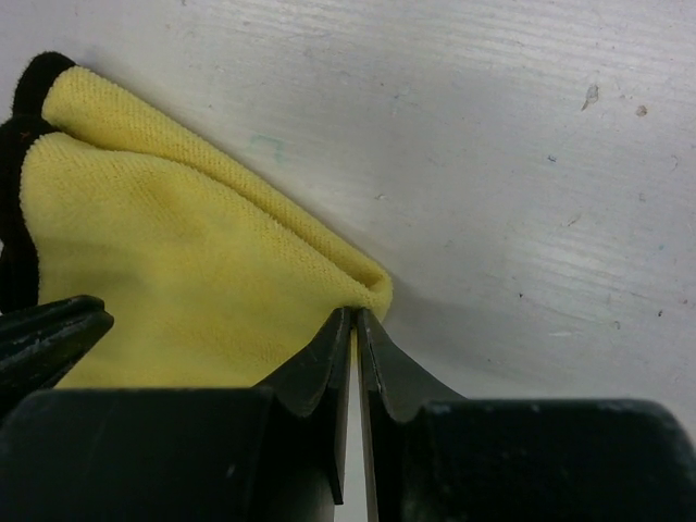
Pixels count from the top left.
Q: What's the distance from my viewpoint to pixel x=457, y=82 in cm? A rough figure will do. Leave out the unit.
A: 13
Q: Going by depth from the camera, is pixel x=609, y=317 the nearer one relative to pixel x=607, y=449? Yes or no?
A: No
Q: Pixel x=301, y=162 or pixel x=137, y=324, farther from camera?
A: pixel x=137, y=324
Q: Farther one, pixel x=495, y=117 or pixel x=209, y=363?
A: pixel x=209, y=363
Q: What is the distance between pixel x=607, y=449 and pixel x=301, y=162, measured point to point in cm? A rough figure will do. Leave out the unit.
A: 14
